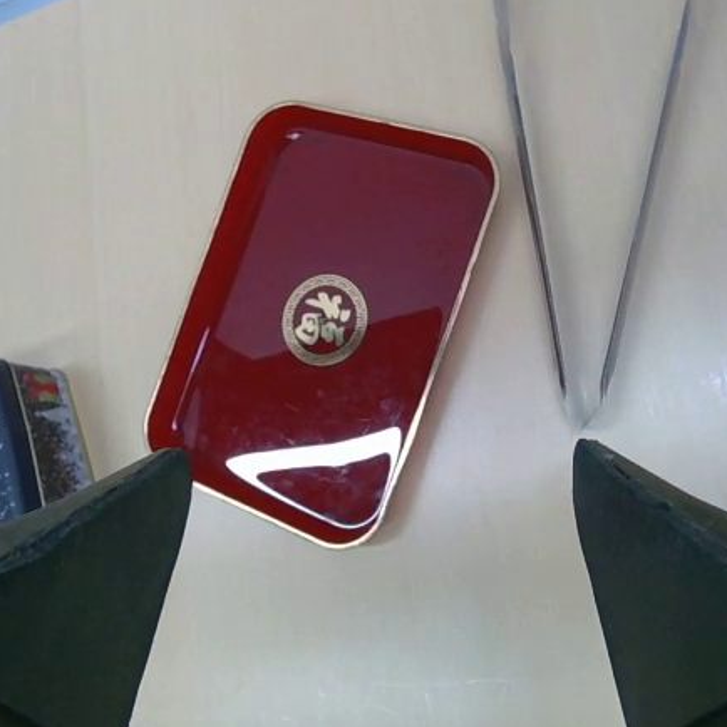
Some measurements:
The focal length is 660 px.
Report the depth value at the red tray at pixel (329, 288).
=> That's 398 millimeters.
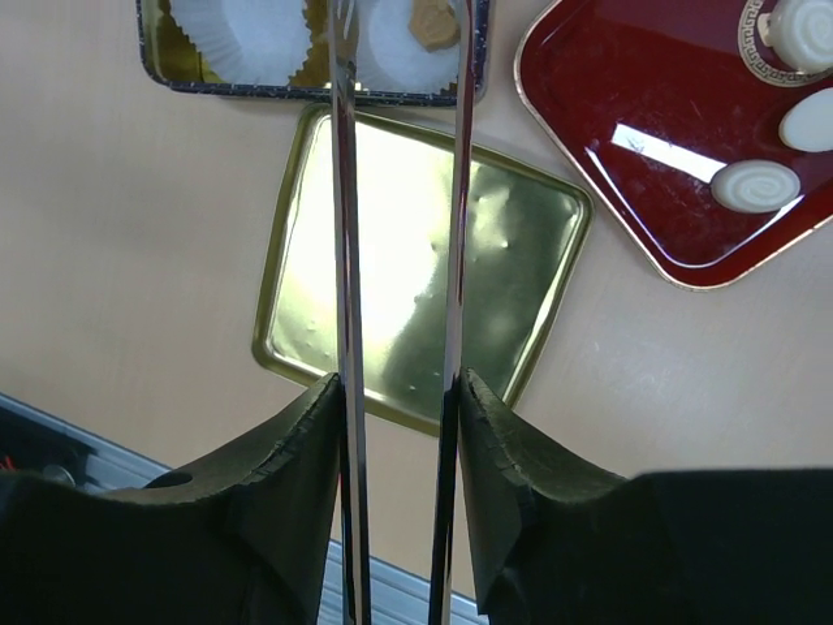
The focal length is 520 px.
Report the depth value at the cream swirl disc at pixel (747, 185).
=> That's 252 millimeters.
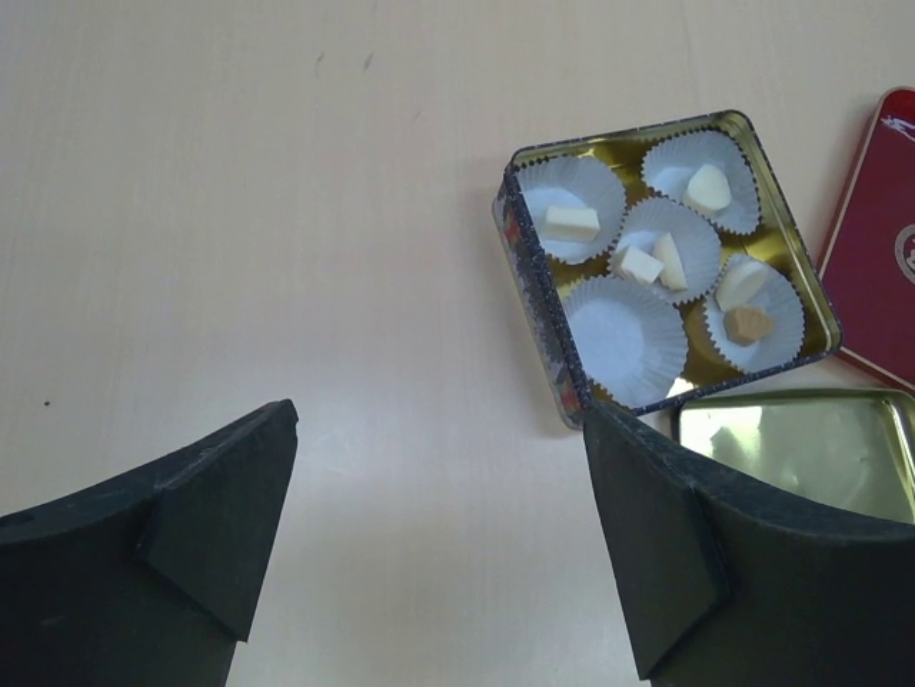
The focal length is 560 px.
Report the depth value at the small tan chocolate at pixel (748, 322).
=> That's 363 millimeters.
